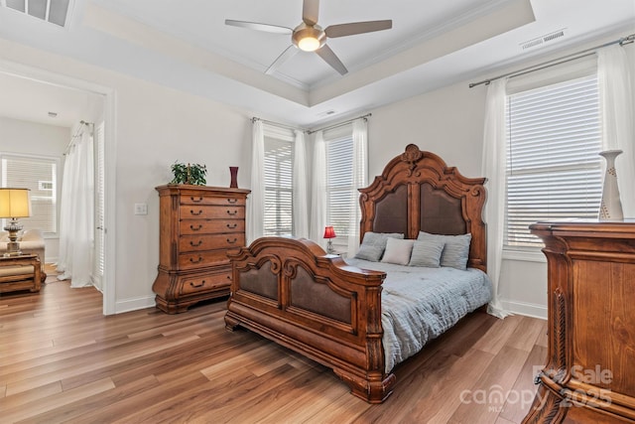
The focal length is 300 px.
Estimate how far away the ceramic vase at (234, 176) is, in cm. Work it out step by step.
Opposite edges: (234, 166), (233, 188)
Physical span ≈ 30.3 cm
Apparent span = sqrt((234 - 233)^2 + (188 - 166)^2) = 22 px
Distance = focal length * physical span / apparent span = 300 * 30.3 / 22 = 413.2 cm
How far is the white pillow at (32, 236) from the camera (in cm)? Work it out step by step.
Opposite edges: (20, 238), (42, 237)
Physical span ≈ 37.7 cm
Apparent span = sqrt((42 - 20)^2 + (238 - 237)^2) = 22 px
Distance = focal length * physical span / apparent span = 300 * 37.7 / 22 = 514.1 cm
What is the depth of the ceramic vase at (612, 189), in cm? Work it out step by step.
Opposite edges: (611, 149), (611, 221)
Physical span ≈ 32.4 cm
Apparent span = 221 - 149 = 72 px
Distance = focal length * physical span / apparent span = 300 * 32.4 / 72 = 135.0 cm
